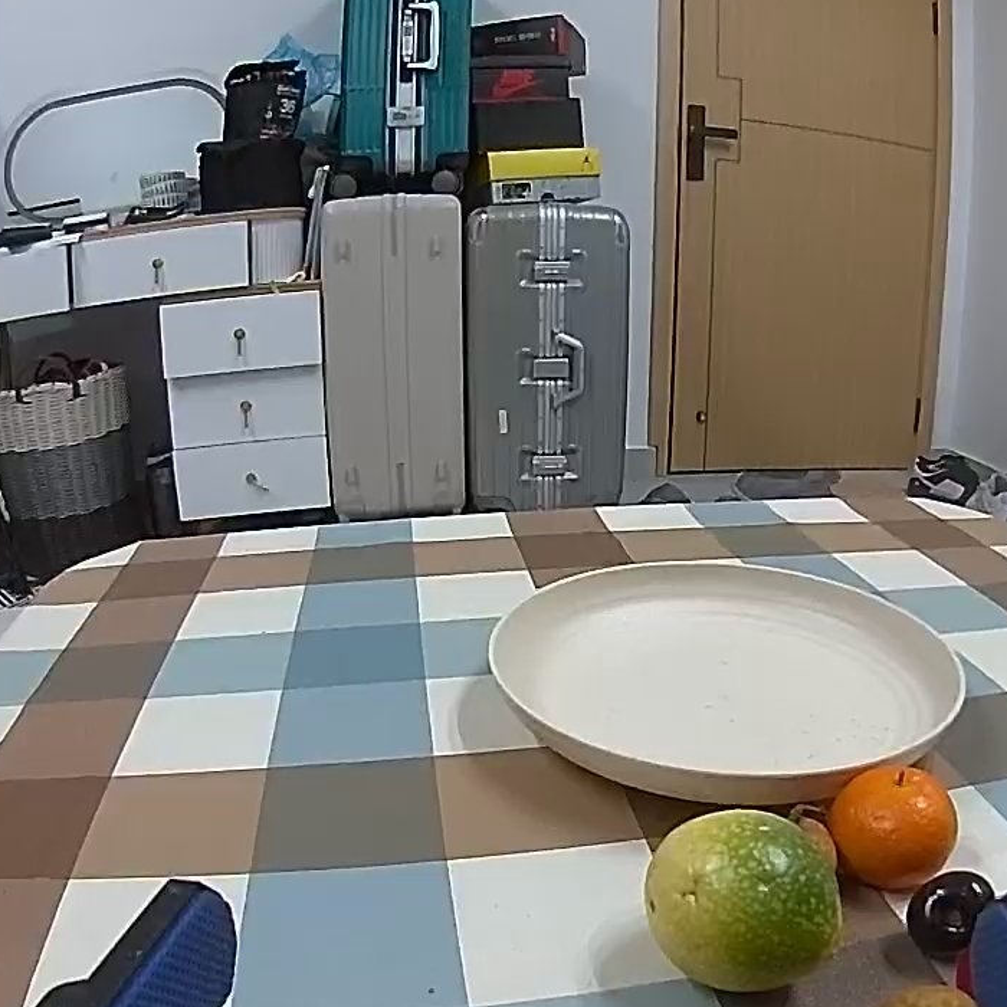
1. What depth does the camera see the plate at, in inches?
15.2
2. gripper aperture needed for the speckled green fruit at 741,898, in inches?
1.9
